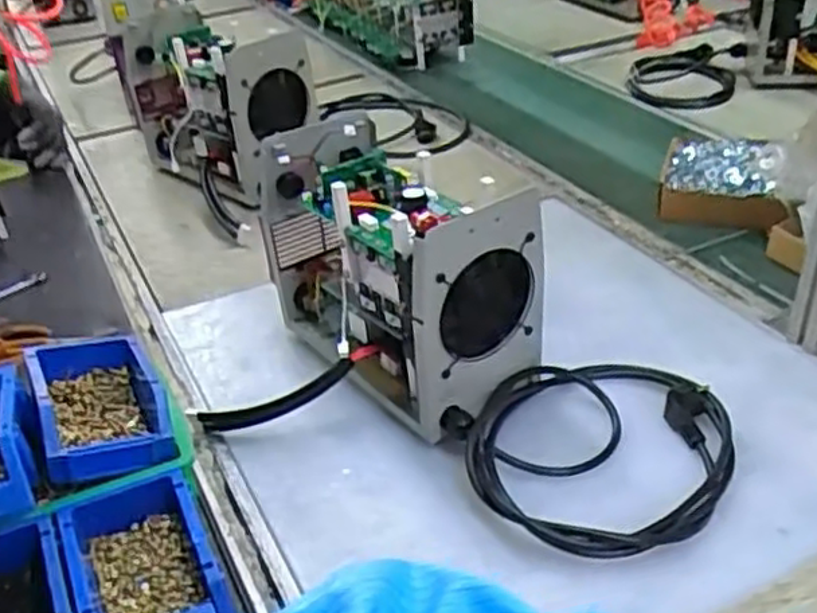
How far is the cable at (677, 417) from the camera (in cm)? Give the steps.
Opposite edges: (464, 457), (735, 457)
Physical size ≈ 26.1 cm
Size in pixels = 735 - 464 = 271 px
Focal length ≈ 850 px
Depth = focal length * physical size / size in pixels = 850 * 26.1 / 271 = 81.9 cm
